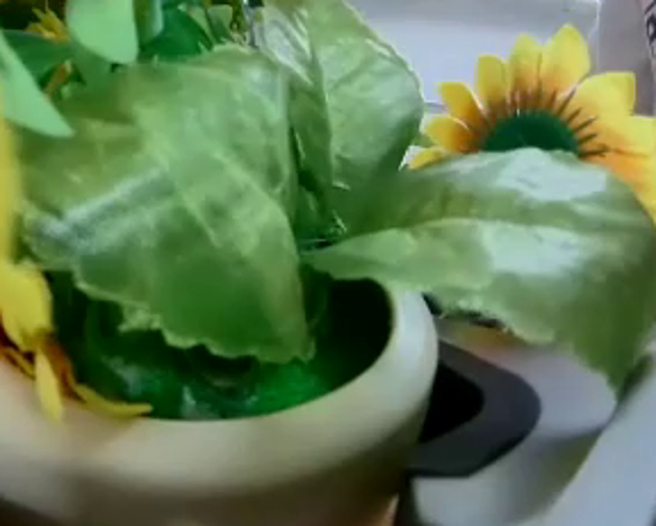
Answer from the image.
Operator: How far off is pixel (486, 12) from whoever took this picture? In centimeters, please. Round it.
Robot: It's about 433 cm away.
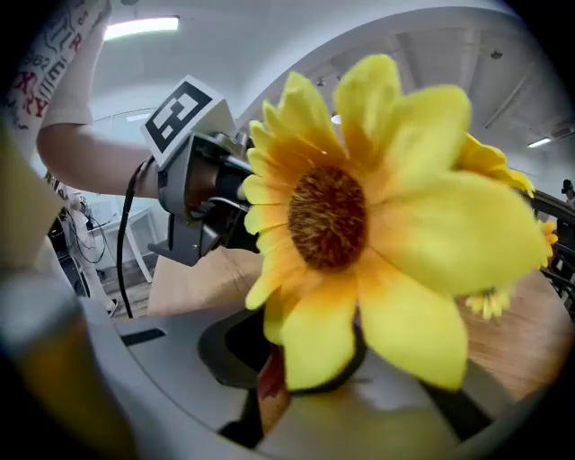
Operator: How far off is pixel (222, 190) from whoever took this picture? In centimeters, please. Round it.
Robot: It's about 10 cm away.
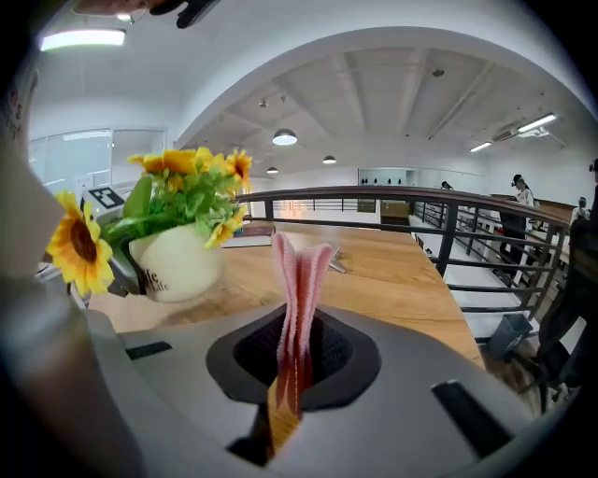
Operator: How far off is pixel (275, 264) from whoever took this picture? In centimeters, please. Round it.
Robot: It's about 40 cm away.
